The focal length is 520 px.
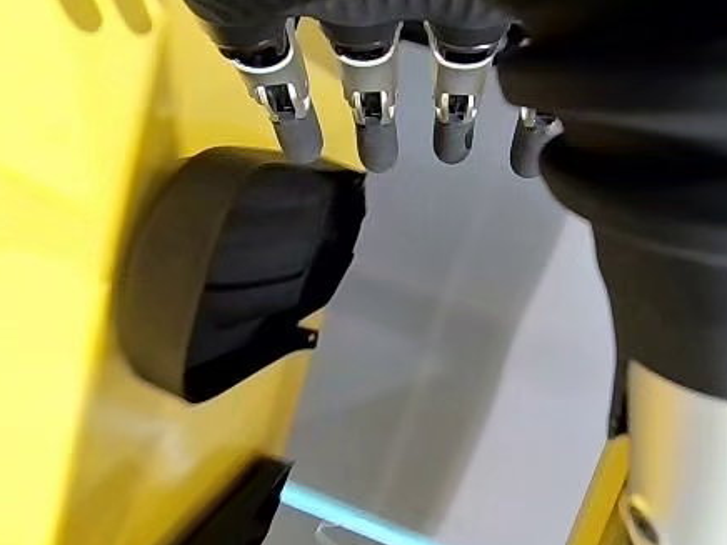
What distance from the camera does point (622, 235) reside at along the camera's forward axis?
0.060 meters

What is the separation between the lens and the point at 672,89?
0.047 metres

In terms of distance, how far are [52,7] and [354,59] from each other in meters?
0.113

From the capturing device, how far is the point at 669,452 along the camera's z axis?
0.227ft

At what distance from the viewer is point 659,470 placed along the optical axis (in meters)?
0.072

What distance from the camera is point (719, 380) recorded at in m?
0.060

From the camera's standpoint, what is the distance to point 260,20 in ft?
0.345

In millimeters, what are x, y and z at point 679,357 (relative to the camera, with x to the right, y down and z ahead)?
(39, 11, 62)

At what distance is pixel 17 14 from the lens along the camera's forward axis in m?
0.181

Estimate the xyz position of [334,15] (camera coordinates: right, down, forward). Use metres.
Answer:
(-0.005, -0.048, 0.097)

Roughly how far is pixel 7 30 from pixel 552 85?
192mm

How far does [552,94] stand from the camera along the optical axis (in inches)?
2.31

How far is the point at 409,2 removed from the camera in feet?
0.293

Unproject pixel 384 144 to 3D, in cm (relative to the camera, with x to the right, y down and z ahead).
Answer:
(0.8, -5.0, 20.4)
